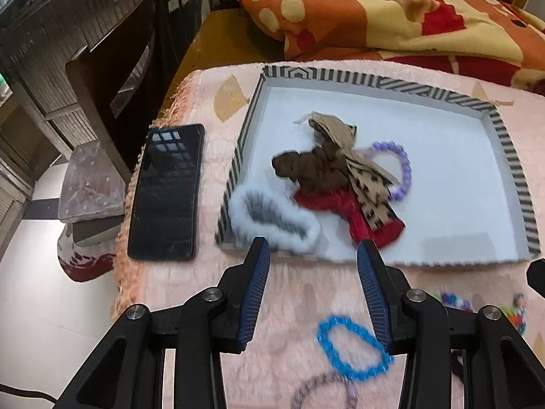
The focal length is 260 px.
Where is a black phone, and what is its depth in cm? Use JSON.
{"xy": [164, 203], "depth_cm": 23.6}
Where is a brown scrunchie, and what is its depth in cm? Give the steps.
Location: (321, 171)
Opposite edges: (306, 152), (317, 194)
Apparent size = √((317 - 306)² + (194 - 152)²) = 43 px
True size ≈ 3.7 cm
Depth = focal length · true size / apparent size = 260 · 3.7 / 43 = 22.4 cm
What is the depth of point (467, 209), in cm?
25.9
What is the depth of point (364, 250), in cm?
10.7
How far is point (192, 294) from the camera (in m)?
0.201
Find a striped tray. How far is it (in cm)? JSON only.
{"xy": [468, 209], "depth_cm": 25.9}
